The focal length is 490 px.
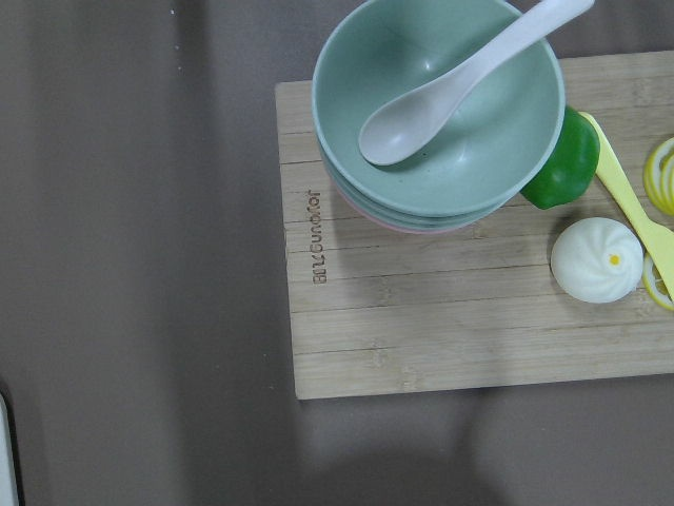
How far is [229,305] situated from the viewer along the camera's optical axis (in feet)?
1.25

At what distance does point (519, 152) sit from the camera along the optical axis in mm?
272

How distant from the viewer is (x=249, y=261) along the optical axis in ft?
1.25

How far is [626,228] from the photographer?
0.33m

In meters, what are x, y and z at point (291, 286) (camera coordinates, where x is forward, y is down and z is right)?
(0.362, 0.026, -0.035)

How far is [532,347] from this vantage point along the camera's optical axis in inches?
14.00

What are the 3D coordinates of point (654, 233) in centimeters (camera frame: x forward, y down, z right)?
(34.9, -1.3, 22.7)

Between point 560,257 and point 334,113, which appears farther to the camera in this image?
point 560,257

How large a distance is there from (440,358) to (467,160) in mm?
146

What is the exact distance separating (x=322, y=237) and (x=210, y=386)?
0.14 m

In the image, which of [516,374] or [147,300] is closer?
[516,374]

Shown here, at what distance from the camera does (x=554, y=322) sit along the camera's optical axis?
356 millimetres

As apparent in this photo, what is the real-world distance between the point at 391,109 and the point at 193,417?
10.64 inches

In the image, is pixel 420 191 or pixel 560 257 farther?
pixel 560 257

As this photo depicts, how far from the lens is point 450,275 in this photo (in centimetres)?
36.0

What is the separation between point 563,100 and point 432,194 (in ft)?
0.28

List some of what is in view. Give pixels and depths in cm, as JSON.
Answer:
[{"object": "spoon", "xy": [443, 96], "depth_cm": 28.4}, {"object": "wooden board", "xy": [443, 305], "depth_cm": 35.9}]

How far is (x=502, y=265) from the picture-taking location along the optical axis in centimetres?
35.9
